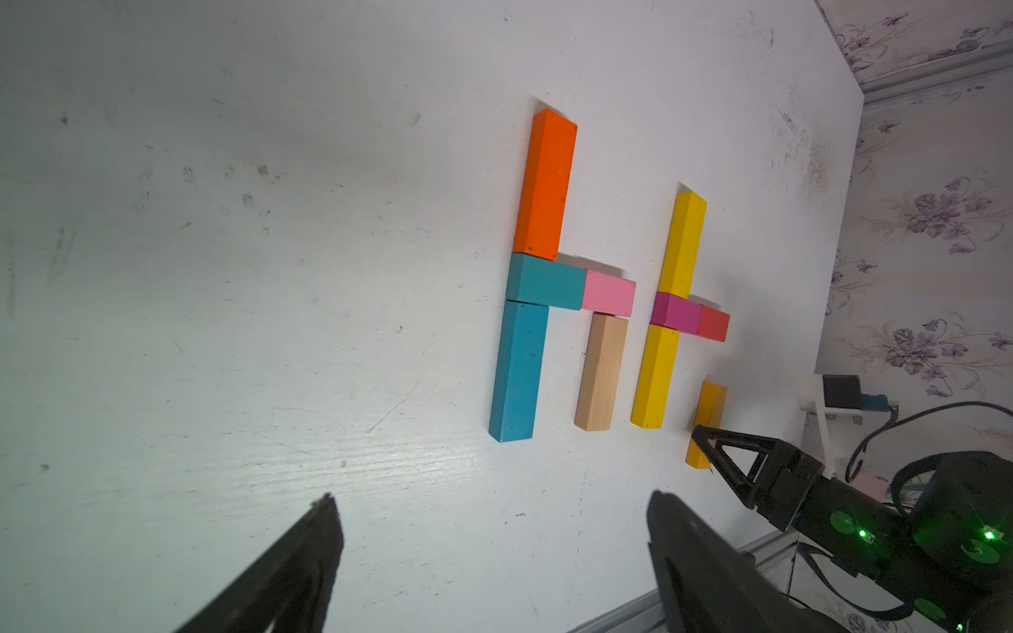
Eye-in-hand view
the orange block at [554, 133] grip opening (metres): 0.031
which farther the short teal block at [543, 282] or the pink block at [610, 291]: pink block
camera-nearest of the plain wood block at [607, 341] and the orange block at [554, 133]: orange block
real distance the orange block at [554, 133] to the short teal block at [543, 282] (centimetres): 9.2
